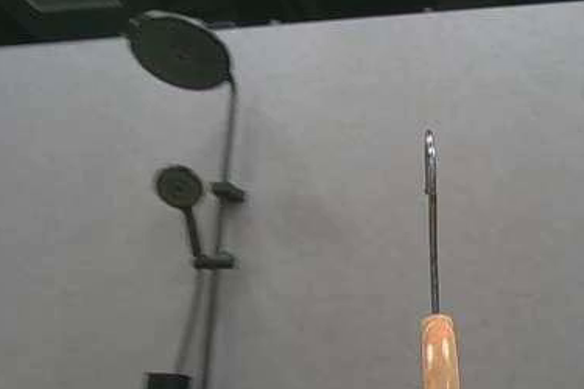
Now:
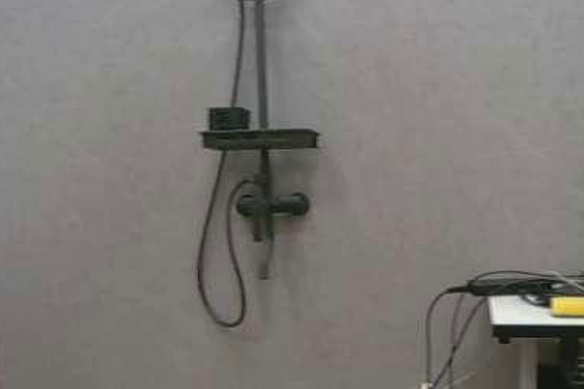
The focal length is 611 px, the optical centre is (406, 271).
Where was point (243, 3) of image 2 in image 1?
[201, 272]
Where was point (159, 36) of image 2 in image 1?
[121, 297]
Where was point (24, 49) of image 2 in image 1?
out of view
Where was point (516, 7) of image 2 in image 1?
[466, 283]
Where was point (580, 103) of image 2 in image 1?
[534, 382]
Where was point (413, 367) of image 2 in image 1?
out of view
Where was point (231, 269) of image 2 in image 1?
out of view
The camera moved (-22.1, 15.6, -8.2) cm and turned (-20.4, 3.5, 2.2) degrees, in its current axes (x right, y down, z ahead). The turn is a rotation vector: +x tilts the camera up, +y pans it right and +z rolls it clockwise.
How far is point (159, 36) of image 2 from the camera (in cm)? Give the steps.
Match in image 1: (121, 297)
Lens distortion: small
Without the rotation = (121, 297) rotated by (20.4, -3.5, -2.2) degrees = (56, 83)
Parallax in x = 56 - 159 = -103 px
Pixels from centre = 56 - 406 = -350 px
Depth = (focal length * move right - pixels from centre * move ahead) / parallax = (611 * (-22.1) - (-350) * (-8.2)) / (-103) = (-13503.1 - 2870) / (-103) = -16373.1 / (-103) = 159.0 cm
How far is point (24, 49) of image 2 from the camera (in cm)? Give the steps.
Match in image 1: out of view, so can't triangulate
Depth by eye: about 162.9 cm
